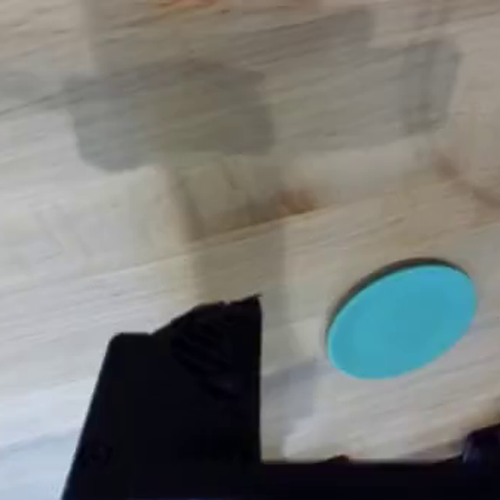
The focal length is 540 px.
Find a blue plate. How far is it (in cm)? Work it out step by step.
Location: (402, 319)
Endpoints: (329, 357), (472, 285)
Apparent size = sqrt((472 - 329)**2 + (357 - 285)**2) = 160 px
Real size ~ 11.5 cm
Distance from the camera = focal length * real size / apparent size = 540 * 11.5 / 160 = 38.8 cm
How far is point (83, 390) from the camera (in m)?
0.371
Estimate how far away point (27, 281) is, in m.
0.301
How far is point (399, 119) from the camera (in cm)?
29.1
